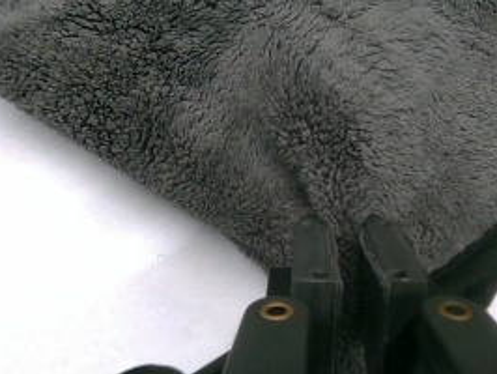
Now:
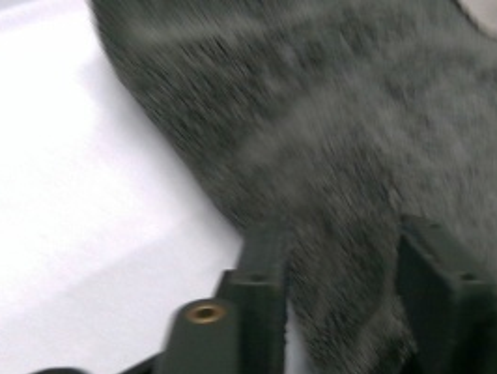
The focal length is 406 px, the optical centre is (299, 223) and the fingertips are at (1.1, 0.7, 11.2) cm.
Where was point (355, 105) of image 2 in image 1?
[290, 41]
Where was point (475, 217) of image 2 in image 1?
[447, 150]
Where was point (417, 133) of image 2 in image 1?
[370, 60]
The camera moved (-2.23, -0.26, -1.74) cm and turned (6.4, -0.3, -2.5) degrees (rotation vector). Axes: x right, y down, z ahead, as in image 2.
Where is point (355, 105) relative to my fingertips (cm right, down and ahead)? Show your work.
Match in image 1: (290, 41)
Lens distortion: small
Corrected for the turn = (290, 41) rotated by (-6.4, 0.3, 2.5) degrees = (299, 93)
Parallax in x = 299 - 355 = -56 px
Pixels from centre = 299 - 299 = 0 px
Depth = (focal length · move right - pixels from centre · move ahead) / parallax = (406 · (-2.23) - 0 · (-1.74)) / (-56) = (-905.38 - 0) / (-56) = -905.38 / (-56) = 16.2 cm
Right of the camera = (x - centre x) · depth / focal length = (355 - 299) · 16.2 / 406 = 2.2 cm
Down from the camera = (y - centre y) · depth / focal length = (105 - 223) · 16.2 / 406 = -4.7 cm
Offset = (right, down, depth) - fingertips = (2.2, -4.7, 16.2) - (1.1, 0.7, 11.2) = (1.1, -5.4, 5.0) cm
Between the fingers? no
